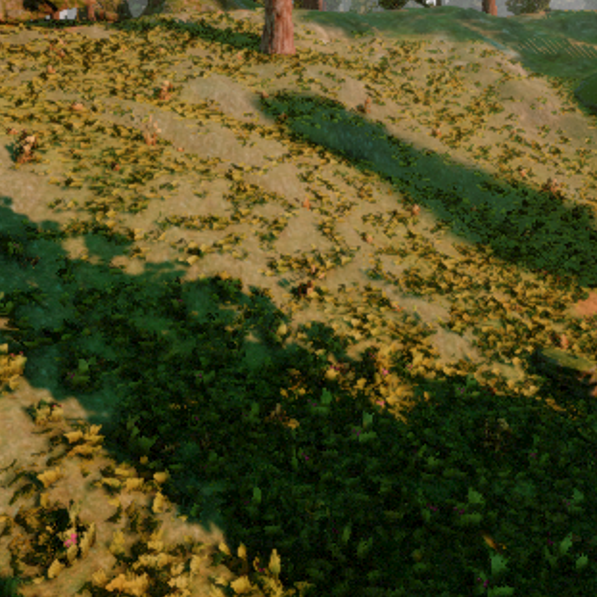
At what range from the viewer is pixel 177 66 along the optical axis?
24.8 meters

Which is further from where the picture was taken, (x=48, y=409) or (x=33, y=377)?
(x=33, y=377)

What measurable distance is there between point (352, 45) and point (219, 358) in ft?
89.7

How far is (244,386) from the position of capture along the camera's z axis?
12.5 metres

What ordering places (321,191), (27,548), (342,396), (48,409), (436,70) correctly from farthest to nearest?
(436,70)
(321,191)
(342,396)
(48,409)
(27,548)

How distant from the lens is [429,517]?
1039 centimetres

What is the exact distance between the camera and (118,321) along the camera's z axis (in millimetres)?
13055

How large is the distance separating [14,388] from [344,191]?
43.4 feet

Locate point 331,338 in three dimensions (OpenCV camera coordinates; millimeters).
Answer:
(755, 810, 14467)

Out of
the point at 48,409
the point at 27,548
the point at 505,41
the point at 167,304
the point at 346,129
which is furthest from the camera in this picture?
the point at 505,41

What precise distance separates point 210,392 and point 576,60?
34.5 m

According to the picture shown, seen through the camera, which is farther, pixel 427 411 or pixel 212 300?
pixel 212 300

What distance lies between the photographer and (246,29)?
32.1m

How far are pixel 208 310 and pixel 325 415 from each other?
3.73 meters

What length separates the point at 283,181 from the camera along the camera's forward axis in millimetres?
19442

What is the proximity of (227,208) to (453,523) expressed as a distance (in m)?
9.96

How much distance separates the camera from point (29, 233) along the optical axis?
14027 mm

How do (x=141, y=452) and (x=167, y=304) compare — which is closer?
(x=141, y=452)

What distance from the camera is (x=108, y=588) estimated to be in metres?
8.06

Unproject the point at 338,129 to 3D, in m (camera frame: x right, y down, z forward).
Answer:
(1.63, -6.92, 24.02)

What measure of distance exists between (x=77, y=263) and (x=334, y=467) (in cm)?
720

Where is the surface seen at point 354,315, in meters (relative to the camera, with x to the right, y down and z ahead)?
(1.38, 0.31, 15.46)

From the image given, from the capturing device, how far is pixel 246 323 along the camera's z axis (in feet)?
46.1
